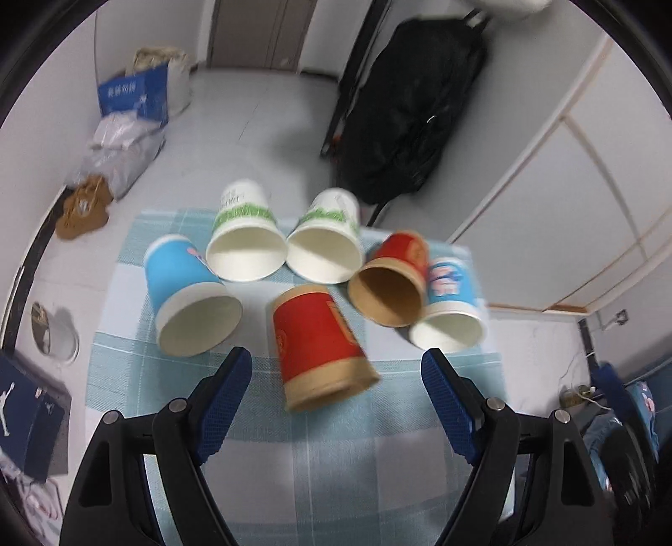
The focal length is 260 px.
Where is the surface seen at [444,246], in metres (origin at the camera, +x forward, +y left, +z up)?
(0.369, -0.167, 0.060)

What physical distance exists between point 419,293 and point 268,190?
873mm

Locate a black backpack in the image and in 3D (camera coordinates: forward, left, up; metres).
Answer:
[408, 105], at (0.361, -0.127, 0.316)

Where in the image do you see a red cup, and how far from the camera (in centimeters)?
[319, 348], 16.5 centimeters

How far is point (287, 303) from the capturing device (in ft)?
0.644

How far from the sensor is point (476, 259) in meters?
0.537

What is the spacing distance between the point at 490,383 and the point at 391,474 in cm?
17.3

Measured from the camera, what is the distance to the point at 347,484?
18.0 centimetres

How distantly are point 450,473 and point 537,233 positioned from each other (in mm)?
509

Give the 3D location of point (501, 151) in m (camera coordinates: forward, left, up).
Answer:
(0.306, -0.263, 0.213)

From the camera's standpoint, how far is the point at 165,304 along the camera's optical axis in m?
0.158

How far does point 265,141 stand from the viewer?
3.612ft

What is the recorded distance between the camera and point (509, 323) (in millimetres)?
940

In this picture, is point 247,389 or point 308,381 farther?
point 247,389

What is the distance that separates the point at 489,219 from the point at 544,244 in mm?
221

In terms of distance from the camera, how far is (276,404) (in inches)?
8.01

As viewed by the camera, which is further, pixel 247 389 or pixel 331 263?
pixel 331 263

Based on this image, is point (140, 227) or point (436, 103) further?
point (436, 103)

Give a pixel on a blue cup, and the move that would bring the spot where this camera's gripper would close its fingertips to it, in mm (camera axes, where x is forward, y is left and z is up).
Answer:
(451,306), offset (92, -108, 16)

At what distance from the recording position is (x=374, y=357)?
0.252 metres

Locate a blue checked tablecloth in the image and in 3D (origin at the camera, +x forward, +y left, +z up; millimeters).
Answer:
(302,470), at (178, 28, -156)
